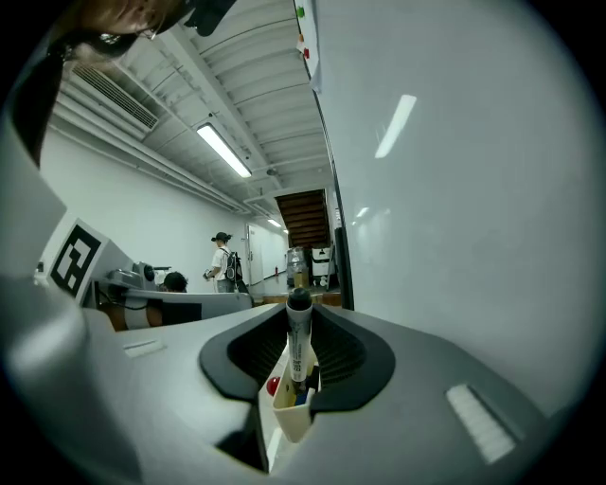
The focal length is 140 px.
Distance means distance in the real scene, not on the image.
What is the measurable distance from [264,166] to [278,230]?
6.331ft

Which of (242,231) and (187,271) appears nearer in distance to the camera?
(187,271)

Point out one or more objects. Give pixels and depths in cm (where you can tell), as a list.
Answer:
- holder [289, 416]
- black cap [299, 298]: 9.3 cm

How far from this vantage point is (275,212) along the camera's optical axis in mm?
3567

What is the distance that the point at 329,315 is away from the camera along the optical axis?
0.276ft

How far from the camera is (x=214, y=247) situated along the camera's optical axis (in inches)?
102.85

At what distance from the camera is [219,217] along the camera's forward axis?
2.843m

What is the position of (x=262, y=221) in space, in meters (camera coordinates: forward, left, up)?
(3.633, 1.075, 0.472)

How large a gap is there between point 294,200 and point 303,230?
80.5cm

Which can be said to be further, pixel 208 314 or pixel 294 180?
pixel 294 180

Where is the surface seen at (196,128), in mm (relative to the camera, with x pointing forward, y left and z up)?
(1239, 1318, 1361)

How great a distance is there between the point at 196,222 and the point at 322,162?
2.536 metres

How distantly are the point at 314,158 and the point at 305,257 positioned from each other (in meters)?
2.261

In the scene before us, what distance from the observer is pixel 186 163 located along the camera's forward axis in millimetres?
1763

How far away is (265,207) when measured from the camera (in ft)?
11.266

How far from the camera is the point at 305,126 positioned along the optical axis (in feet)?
5.188

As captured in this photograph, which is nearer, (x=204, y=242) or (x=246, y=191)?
(x=204, y=242)

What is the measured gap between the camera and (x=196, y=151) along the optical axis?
63.00 inches
